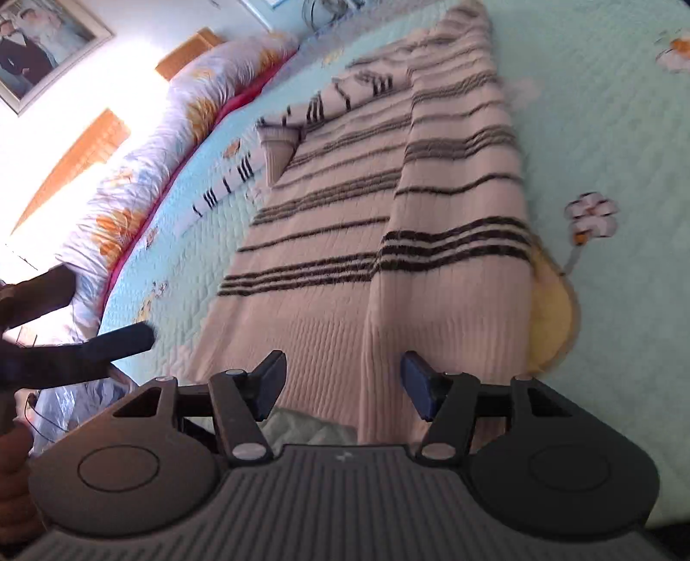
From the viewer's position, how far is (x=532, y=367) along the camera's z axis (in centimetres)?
12.6

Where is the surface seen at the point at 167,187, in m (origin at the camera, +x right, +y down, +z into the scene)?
(-0.591, -0.310, 0.912)

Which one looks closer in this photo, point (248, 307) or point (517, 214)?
point (517, 214)

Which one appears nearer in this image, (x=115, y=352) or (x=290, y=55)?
(x=115, y=352)

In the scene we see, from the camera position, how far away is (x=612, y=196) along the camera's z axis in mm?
134

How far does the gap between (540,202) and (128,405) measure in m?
0.22

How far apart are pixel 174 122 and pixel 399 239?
1103 mm

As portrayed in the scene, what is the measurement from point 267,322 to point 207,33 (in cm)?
214.5

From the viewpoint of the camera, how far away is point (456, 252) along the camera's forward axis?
158mm

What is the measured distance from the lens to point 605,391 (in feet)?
0.32

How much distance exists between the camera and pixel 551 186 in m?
0.17

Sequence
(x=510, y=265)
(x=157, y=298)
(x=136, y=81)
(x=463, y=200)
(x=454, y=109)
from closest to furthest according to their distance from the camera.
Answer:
(x=510, y=265) < (x=463, y=200) < (x=454, y=109) < (x=157, y=298) < (x=136, y=81)

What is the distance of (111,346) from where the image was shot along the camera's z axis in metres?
0.16

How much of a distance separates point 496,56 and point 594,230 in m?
0.29

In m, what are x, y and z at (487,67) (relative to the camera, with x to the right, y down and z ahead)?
(0.137, -0.209, 0.241)

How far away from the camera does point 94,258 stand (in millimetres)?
685

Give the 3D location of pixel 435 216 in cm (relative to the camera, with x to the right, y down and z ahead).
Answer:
(5.0, -3.7, 17.6)

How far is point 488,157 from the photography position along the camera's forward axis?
17.9cm

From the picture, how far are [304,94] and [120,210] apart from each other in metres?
0.62

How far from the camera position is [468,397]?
0.08m

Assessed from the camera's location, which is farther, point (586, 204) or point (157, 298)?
point (157, 298)

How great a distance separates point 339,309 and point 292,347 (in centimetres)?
4.3

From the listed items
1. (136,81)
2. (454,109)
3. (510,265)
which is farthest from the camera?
(136,81)
